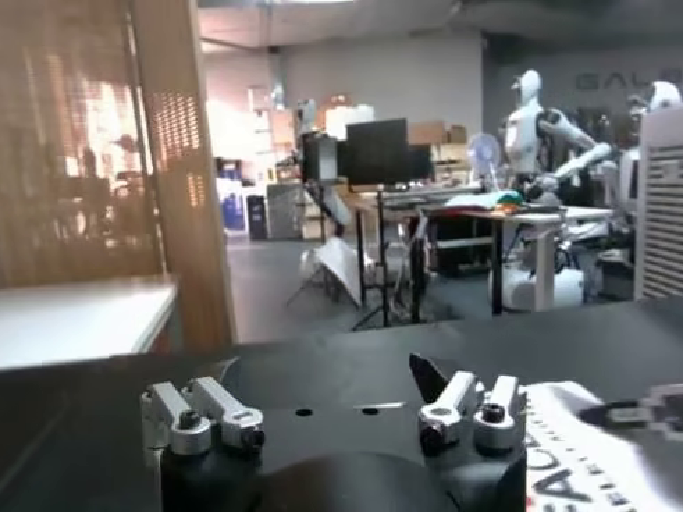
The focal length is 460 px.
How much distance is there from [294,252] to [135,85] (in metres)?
4.20

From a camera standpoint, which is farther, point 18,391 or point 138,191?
point 138,191

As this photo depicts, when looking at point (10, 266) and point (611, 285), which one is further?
point (611, 285)

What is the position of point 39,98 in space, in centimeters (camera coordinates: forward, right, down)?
(121.6, -84.8, -44.3)

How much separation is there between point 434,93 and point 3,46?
6102mm

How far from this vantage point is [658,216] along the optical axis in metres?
1.50

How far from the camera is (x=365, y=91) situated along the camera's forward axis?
6467 mm

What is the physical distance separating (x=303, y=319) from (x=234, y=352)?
258.3cm

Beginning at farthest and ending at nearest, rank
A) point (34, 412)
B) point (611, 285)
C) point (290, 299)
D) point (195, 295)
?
1. point (290, 299)
2. point (611, 285)
3. point (195, 295)
4. point (34, 412)

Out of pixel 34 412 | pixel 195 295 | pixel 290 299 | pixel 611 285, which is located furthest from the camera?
pixel 290 299

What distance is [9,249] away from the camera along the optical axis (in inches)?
49.11

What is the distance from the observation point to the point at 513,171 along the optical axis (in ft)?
9.91

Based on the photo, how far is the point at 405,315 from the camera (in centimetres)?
283.4

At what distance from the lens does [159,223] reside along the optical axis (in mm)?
1348

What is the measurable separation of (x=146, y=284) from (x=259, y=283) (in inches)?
124.39

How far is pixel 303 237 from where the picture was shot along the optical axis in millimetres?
6352

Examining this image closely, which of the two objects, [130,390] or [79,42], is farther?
[79,42]

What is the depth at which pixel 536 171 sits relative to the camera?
2.94 m

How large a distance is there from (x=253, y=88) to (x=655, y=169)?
551.7 centimetres

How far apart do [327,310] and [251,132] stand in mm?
3748

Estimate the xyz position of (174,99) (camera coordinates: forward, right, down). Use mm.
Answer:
(1122, -422, -394)

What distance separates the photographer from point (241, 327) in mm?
3122

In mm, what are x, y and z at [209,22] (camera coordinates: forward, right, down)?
(5870, -1743, -3059)
